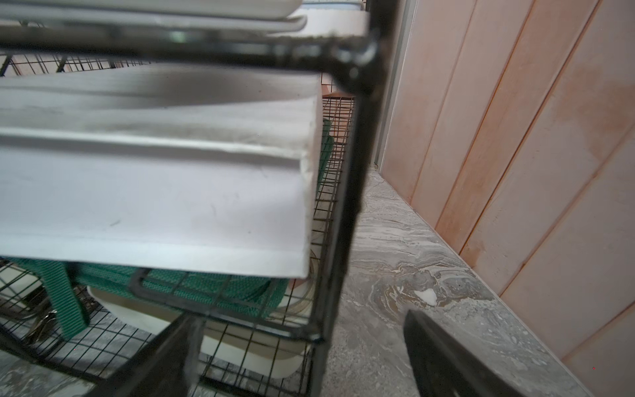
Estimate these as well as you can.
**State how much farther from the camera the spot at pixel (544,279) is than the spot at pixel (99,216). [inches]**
6.9 in

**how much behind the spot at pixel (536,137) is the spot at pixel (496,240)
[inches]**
2.0 in

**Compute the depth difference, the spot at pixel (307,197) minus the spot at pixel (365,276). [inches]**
-7.9 in

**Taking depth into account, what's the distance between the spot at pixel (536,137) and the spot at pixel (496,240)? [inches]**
5.0 in

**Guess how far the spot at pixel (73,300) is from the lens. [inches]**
4.9 in

